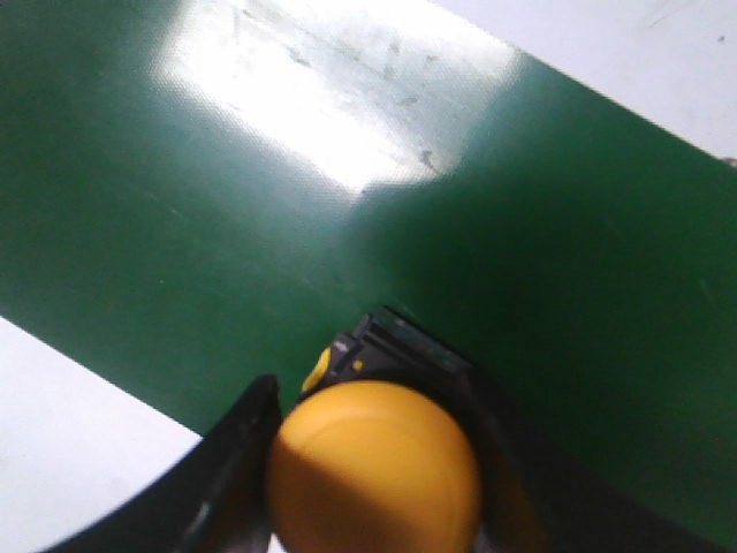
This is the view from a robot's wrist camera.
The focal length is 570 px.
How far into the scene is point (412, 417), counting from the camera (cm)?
Somewhere near 9.2 centimeters.
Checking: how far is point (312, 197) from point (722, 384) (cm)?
About 12.9 centimeters, straight-line.
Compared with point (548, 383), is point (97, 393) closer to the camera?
No.
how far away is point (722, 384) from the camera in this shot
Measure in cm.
16.2 centimeters.
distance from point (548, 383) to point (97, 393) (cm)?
20.2 centimeters
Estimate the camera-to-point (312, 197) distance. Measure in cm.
16.9 centimeters.
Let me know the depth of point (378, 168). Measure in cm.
About 16.6 centimeters from the camera.
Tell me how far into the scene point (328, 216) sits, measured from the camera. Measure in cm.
Somewhere near 16.9 centimeters.
